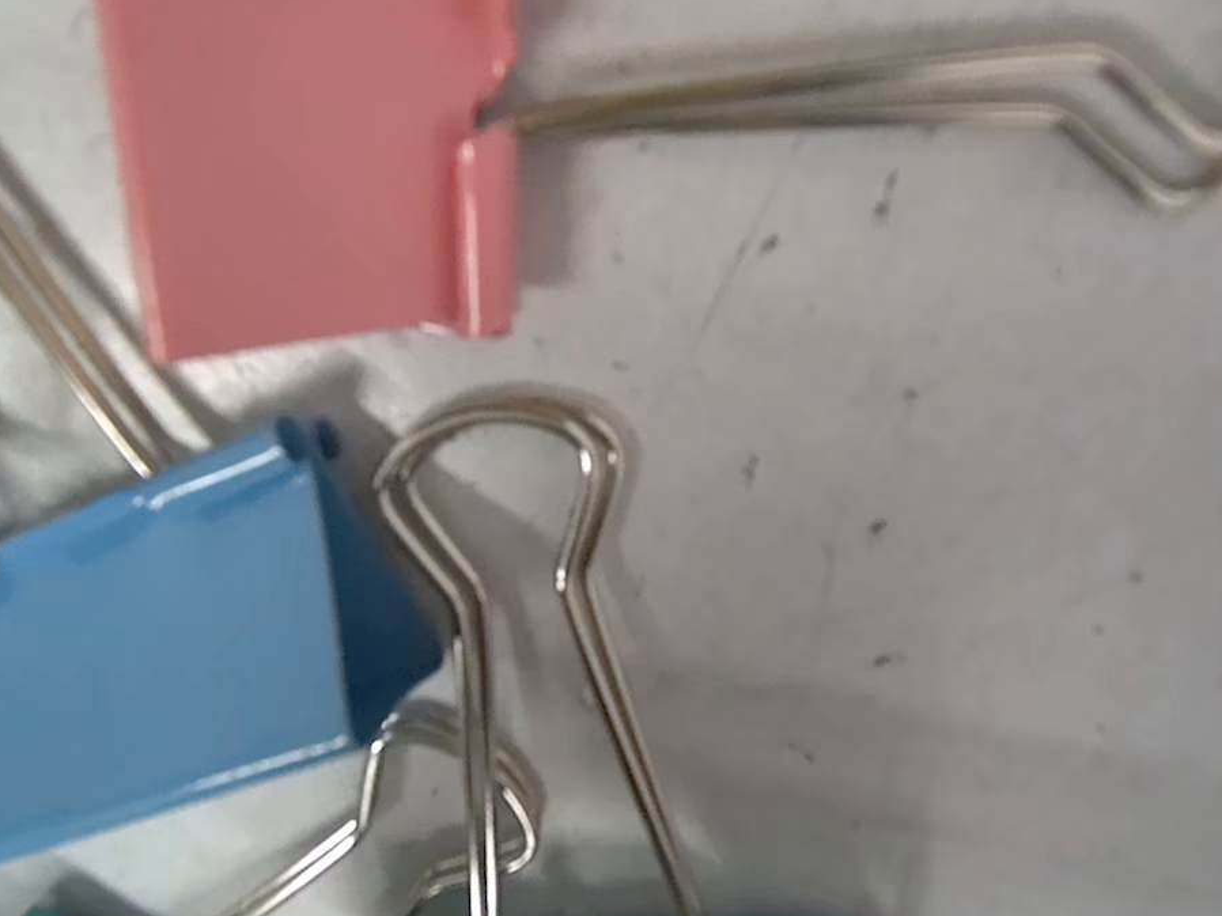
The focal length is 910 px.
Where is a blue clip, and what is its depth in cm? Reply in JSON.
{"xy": [199, 638], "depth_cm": 7.5}
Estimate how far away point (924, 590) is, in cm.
7.9
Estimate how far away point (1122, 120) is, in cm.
6.4
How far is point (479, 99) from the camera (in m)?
0.063
